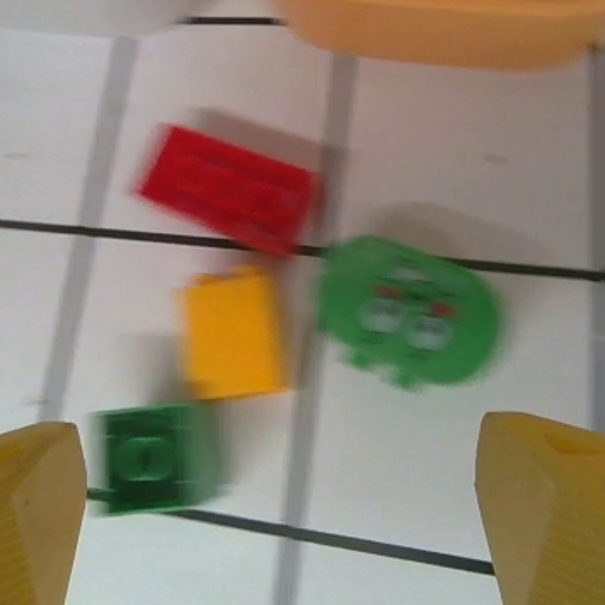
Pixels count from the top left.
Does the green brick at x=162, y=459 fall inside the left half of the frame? yes
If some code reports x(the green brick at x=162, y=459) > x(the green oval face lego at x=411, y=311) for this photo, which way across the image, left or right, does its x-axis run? left
